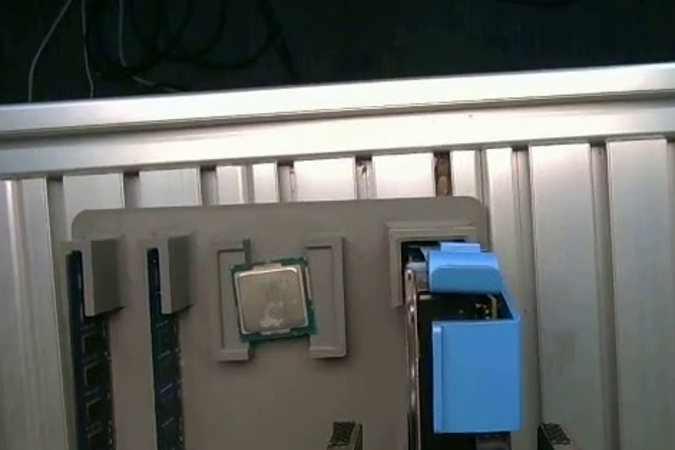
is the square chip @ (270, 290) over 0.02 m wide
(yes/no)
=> yes
